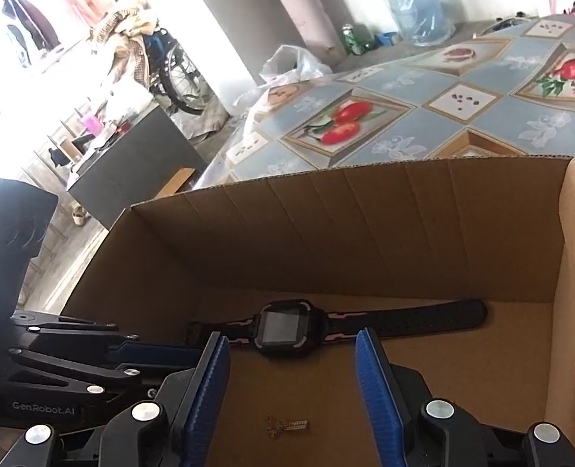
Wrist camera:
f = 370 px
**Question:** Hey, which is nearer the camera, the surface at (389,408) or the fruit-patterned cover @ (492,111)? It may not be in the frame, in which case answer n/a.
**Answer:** the surface at (389,408)

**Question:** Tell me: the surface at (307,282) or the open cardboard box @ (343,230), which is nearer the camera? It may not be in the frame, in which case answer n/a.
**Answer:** the open cardboard box @ (343,230)

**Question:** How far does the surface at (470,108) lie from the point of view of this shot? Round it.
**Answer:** approximately 33 centimetres

